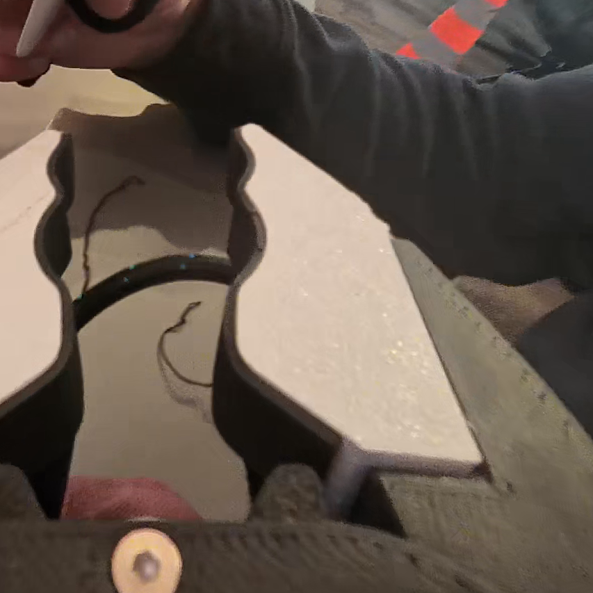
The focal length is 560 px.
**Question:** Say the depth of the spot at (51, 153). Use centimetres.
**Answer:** 10.1 cm

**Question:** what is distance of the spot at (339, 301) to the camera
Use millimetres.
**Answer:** 86 mm

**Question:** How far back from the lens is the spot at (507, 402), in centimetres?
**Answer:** 7.9 cm

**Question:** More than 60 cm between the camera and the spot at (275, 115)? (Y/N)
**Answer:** N

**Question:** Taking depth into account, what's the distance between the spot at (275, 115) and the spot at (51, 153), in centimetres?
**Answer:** 23.4 cm

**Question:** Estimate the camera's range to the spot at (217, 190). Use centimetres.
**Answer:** 34.0 cm

